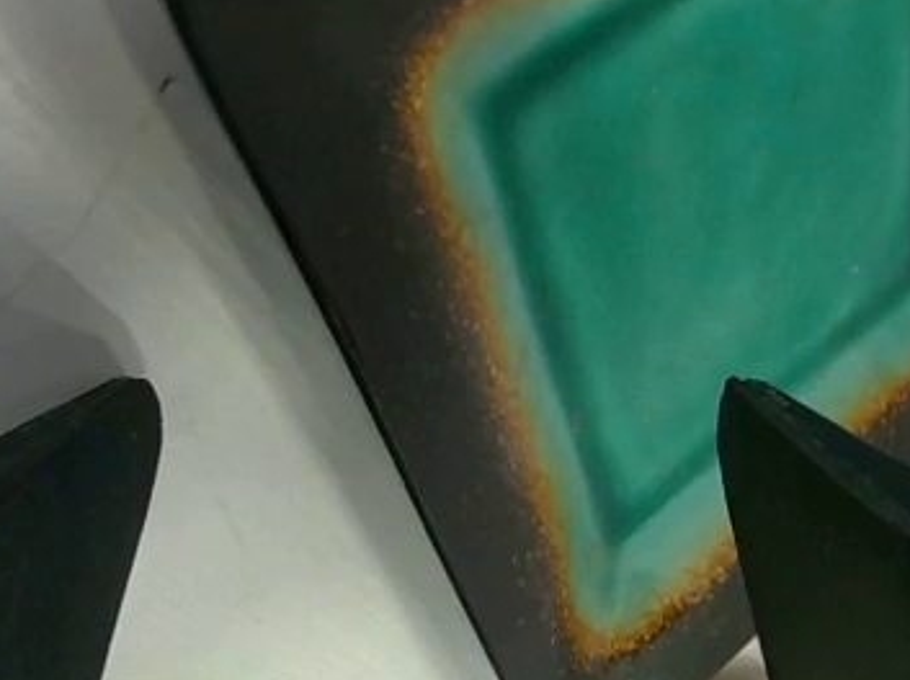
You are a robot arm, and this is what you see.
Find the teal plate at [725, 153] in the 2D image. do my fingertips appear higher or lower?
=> In the 2D image, the fingertips appear lower than the teal plate at [725, 153].
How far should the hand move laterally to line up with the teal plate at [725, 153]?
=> 0.054 m to the right, roughly.
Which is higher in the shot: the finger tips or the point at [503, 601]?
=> The finger tips are higher in the shot.
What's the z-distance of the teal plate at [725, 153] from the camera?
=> Somewhere near 0.193 m.
